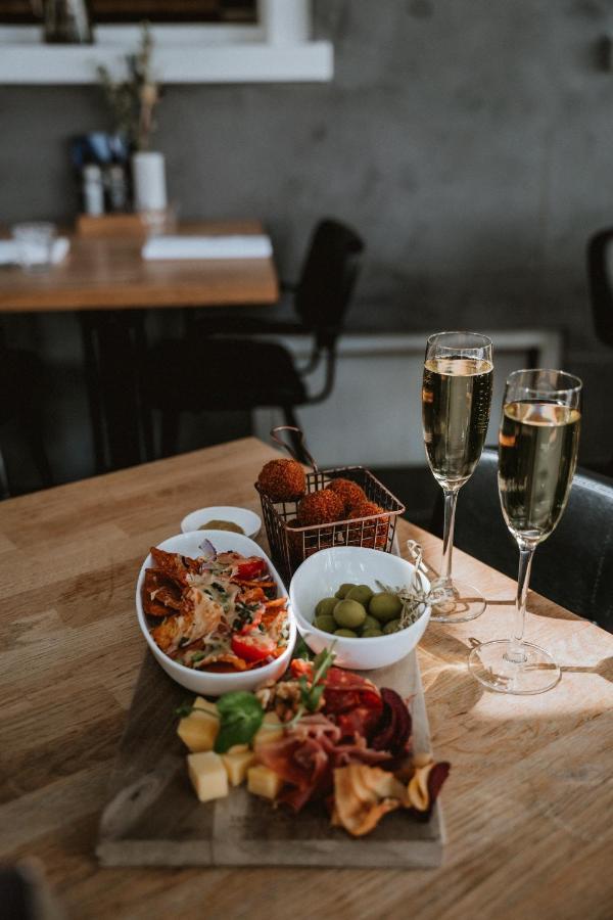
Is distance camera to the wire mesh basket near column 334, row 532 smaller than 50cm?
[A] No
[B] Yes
A
